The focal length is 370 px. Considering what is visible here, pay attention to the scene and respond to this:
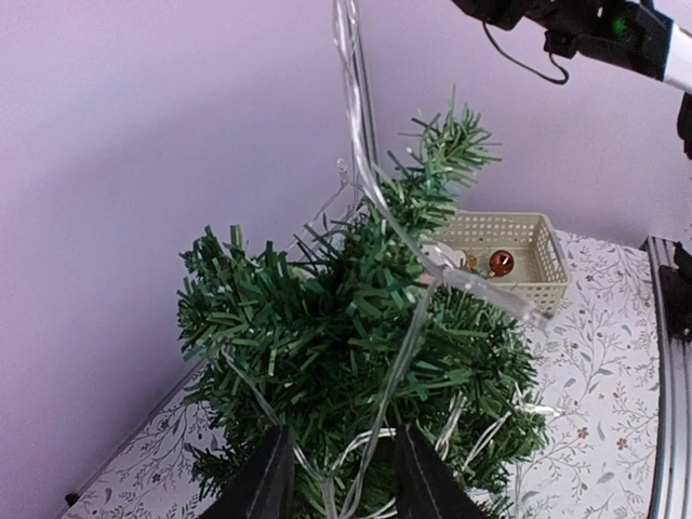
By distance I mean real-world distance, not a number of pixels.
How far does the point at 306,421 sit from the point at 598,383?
512 millimetres

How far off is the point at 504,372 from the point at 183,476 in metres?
0.482

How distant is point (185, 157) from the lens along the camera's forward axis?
508 mm

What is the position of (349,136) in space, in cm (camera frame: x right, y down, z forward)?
(1.8, -29.1, 88.1)

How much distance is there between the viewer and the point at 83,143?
36.6 cm

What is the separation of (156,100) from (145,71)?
44 mm

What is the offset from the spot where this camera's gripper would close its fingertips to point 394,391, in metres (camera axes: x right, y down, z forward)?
(0.018, -0.003, 0.030)

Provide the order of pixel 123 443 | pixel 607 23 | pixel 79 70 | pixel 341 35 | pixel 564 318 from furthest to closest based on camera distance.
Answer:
pixel 341 35 > pixel 564 318 > pixel 123 443 > pixel 79 70 > pixel 607 23

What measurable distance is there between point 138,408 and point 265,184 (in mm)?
458

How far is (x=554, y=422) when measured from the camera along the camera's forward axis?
1.340 feet

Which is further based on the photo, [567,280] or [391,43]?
[391,43]

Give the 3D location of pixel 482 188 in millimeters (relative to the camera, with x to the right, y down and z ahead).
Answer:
(343, -161, 849)

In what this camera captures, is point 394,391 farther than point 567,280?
No

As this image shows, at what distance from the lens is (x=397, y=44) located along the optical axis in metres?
0.744

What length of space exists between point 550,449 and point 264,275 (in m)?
0.457

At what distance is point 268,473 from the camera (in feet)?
0.226

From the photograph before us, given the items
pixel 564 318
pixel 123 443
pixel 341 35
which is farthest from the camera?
pixel 341 35

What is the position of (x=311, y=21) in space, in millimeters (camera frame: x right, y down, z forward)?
(-64, -486, 661)

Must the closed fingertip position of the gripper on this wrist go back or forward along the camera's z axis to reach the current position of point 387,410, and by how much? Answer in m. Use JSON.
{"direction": "forward", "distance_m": 0.031}

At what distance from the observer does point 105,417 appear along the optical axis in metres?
0.450

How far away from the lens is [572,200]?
0.733m

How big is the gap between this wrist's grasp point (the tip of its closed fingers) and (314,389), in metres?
0.043

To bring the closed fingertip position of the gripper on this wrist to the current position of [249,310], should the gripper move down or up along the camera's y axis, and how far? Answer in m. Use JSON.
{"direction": "up", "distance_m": 0.031}

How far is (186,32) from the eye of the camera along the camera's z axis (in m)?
0.442

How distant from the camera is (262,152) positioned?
64.5 centimetres

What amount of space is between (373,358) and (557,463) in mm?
420

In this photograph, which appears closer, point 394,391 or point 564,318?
point 394,391
